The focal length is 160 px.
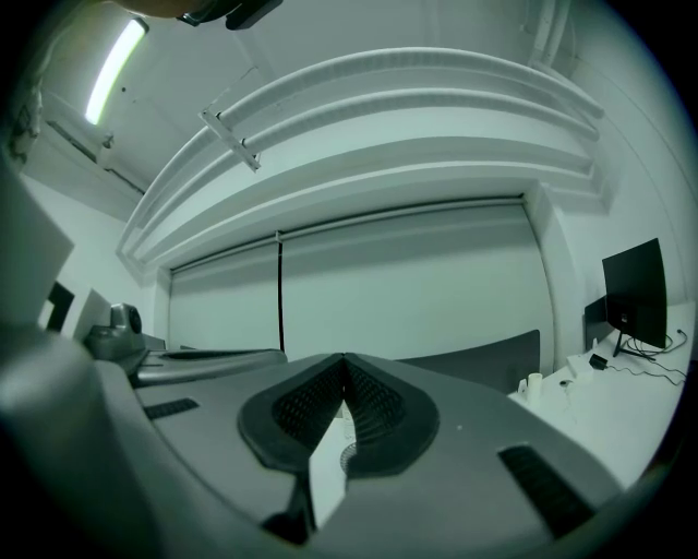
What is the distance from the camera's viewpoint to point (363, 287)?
0.902m

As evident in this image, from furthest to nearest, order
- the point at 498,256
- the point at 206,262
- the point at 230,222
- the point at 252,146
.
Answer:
the point at 206,262 > the point at 230,222 > the point at 498,256 > the point at 252,146

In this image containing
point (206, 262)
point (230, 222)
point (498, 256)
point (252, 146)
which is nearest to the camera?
point (252, 146)

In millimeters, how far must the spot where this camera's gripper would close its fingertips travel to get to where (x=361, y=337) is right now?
793

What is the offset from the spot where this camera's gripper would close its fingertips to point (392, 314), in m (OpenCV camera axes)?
(0.234, 0.154, 0.727)

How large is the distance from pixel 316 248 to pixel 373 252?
0.360 m

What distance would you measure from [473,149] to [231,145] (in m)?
1.311

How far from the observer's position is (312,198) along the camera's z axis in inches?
34.17

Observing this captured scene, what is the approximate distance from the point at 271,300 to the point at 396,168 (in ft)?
3.676

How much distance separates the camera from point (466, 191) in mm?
786

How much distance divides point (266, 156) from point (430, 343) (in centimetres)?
154.0

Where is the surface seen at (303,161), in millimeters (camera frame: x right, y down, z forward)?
(-259, -659, 822)

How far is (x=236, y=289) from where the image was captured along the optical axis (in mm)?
1130

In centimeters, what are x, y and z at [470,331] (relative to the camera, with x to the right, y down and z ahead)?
(62.9, 28.9, 71.4)

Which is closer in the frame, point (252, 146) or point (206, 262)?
point (252, 146)

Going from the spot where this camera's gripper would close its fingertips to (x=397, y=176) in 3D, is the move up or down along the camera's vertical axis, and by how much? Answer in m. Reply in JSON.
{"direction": "up", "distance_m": 0.573}

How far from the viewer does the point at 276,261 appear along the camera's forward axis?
108.9 centimetres

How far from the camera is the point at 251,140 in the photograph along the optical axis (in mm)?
608

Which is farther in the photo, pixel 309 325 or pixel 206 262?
pixel 206 262

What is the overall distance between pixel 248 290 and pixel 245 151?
0.901 m

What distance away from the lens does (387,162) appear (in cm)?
82.7

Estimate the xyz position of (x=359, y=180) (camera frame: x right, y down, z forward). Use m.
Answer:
(0.058, -0.511, 0.817)

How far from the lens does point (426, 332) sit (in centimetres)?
77.1

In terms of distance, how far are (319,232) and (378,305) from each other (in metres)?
0.599

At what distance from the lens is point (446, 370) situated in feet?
1.630

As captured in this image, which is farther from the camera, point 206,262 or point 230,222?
point 206,262

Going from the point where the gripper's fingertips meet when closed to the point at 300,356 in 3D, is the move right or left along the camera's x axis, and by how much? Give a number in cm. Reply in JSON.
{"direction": "left", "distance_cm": 28.0}
